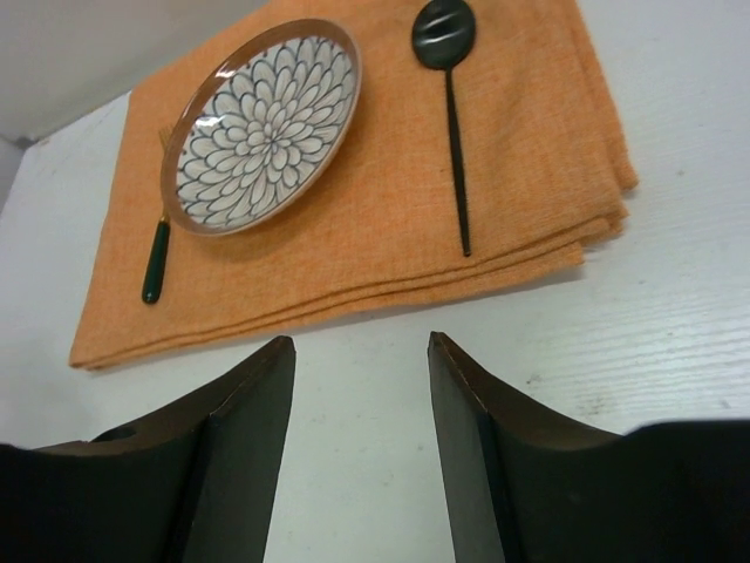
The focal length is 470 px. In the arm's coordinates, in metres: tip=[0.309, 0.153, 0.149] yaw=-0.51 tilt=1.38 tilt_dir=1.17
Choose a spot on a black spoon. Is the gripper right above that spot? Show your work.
Black spoon: at (443, 32)
Going straight down, the gripper lands at: (482, 415)
Offset right in the image ≈ 0.014 m, ignoring height (the point only appears left of the landing spot because of the viewpoint)
Offset up in the image ≈ 0.259 m
Image right, in the arm's axes = (cos(yaw), sin(yaw)) = (cos(-0.51), sin(-0.51)) = (0.873, -0.488)
Image up, in the arm's axes = (-sin(yaw), cos(yaw)) = (0.488, 0.873)
Move = offset right × image right + offset up × image up = 0.014 × (0.873, -0.488) + 0.259 × (0.488, 0.873) = (0.139, 0.219) m
New position = tip + move = (0.309, 0.153) + (0.139, 0.219) = (0.448, 0.372) m
Distance to move = √(0.139² + 0.219²) = 0.259 m
Lined up (within 0.02 m)? 0.259 ≥ 0.02, so no
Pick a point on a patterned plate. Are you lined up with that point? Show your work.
Patterned plate: at (261, 129)
Going straight down, the gripper lands at: (482, 415)
Offset right in the image ≈ -0.160 m
Offset up in the image ≈ 0.260 m
Image right, in the arm's axes = (cos(yaw), sin(yaw)) = (cos(-0.51), sin(-0.51)) = (0.873, -0.488)
Image up, in the arm's axes = (-sin(yaw), cos(yaw)) = (0.488, 0.873)
Move = offset right × image right + offset up × image up = -0.160 × (0.873, -0.488) + 0.260 × (0.488, 0.873) = (-0.013, 0.305) m
New position = tip + move = (0.309, 0.153) + (-0.013, 0.305) = (0.296, 0.458) m
Distance to move = √((-0.013)² + 0.305²) = 0.305 m
Lined up (within 0.02 m)? 0.305 ≥ 0.02, so no
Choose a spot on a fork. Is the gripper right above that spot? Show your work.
Fork: at (157, 260)
Going straight down, the gripper lands at: (482, 415)
Offset right in the image ≈ -0.271 m
Offset up in the image ≈ 0.159 m
Image right, in the arm's axes = (cos(yaw), sin(yaw)) = (cos(-0.51), sin(-0.51)) = (0.873, -0.488)
Image up, in the arm's axes = (-sin(yaw), cos(yaw)) = (0.488, 0.873)
Move = offset right × image right + offset up × image up = -0.271 × (0.873, -0.488) + 0.159 × (0.488, 0.873) = (-0.159, 0.271) m
New position = tip + move = (0.309, 0.153) + (-0.159, 0.271) = (0.150, 0.424) m
Distance to move = √((-0.159)² + 0.271²) = 0.314 m
Lined up (within 0.02 m)? 0.314 ≥ 0.02, so no
